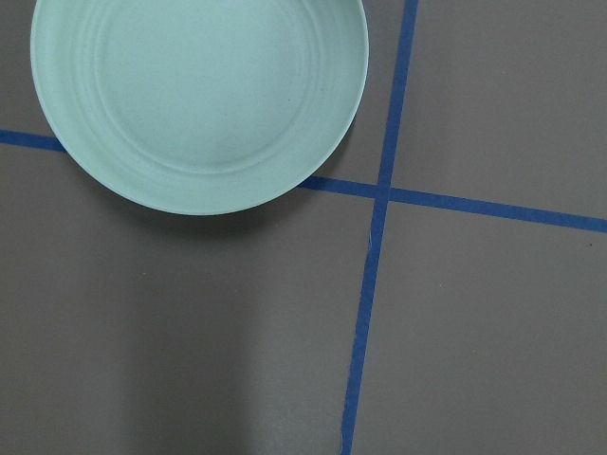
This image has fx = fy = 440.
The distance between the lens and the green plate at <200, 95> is 325 mm.
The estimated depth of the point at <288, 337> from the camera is 335 mm.
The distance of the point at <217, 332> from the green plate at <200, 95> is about 179 mm.
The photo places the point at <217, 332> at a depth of 333 mm.
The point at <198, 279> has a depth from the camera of 332 mm.
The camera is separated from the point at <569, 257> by 342 mm.
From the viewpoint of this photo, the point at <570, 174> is 341 mm away.
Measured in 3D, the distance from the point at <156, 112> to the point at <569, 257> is 335 mm.
